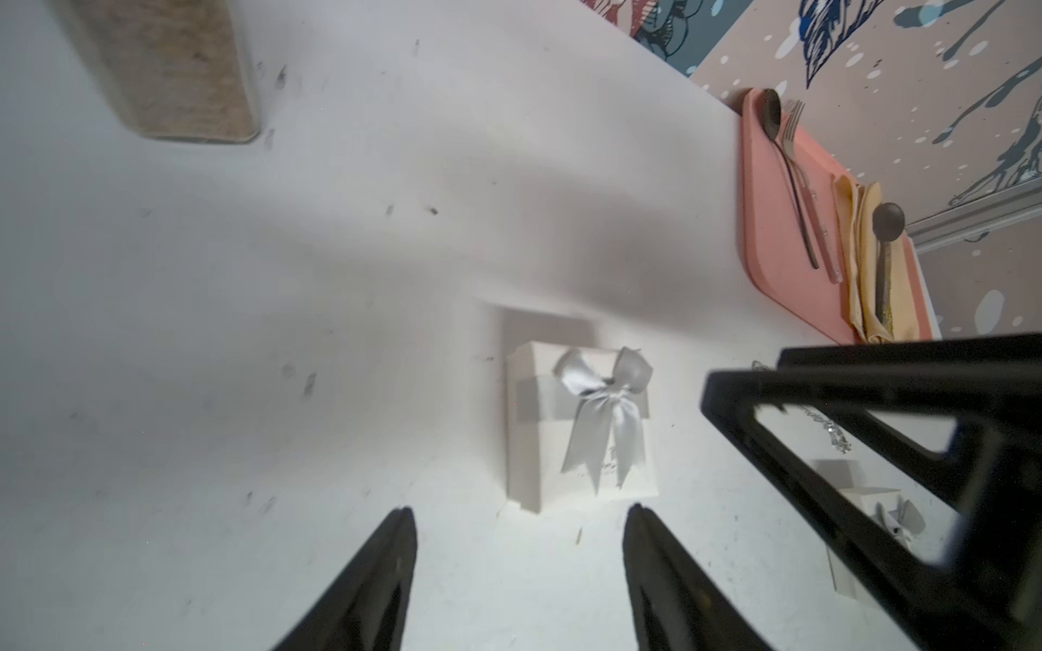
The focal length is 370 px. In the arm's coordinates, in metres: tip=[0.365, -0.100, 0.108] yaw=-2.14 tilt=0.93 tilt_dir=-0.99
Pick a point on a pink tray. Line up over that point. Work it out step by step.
Pink tray: at (783, 274)
Where the gripper would land: (423, 496)
Error right in the image: about 0.354 m
Error up in the image: about 0.184 m
Image right, in the arm's axes = (cos(yaw), sin(yaw)) = (cos(-2.14), sin(-2.14)) = (-0.539, -0.842)
Image up, in the arm's axes = (-sin(yaw), cos(yaw)) = (0.842, -0.539)
Move = error right * image right + error up * image up = 0.354 * (-0.539, -0.842) + 0.184 * (0.842, -0.539) = (-0.036, -0.397) m
Goal = tip + move = (0.365, -0.100) + (-0.036, -0.397) = (0.329, -0.497) m
Distance to move = sqrt((-0.036)^2 + (-0.397)^2) = 0.399 m
Lined up before moving (within 0.02 m)? 0.399 >= 0.02, so no
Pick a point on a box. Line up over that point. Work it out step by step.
Box: at (540, 403)
Where the gripper would land: (423, 496)
Error right in the image: about 0.042 m
Error up in the image: about 0.039 m
Image right, in the arm's axes = (cos(yaw), sin(yaw)) = (cos(-2.14), sin(-2.14)) = (-0.539, -0.842)
Image up, in the arm's axes = (-sin(yaw), cos(yaw)) = (0.842, -0.539)
Move = error right * image right + error up * image up = 0.042 * (-0.539, -0.842) + 0.039 * (0.842, -0.539) = (0.010, -0.056) m
Goal = tip + move = (0.365, -0.100) + (0.010, -0.056) = (0.375, -0.156) m
Distance to move = sqrt(0.010^2 + (-0.056)^2) = 0.057 m
Lined up before moving (within 0.02 m)? 0.057 >= 0.02, so no
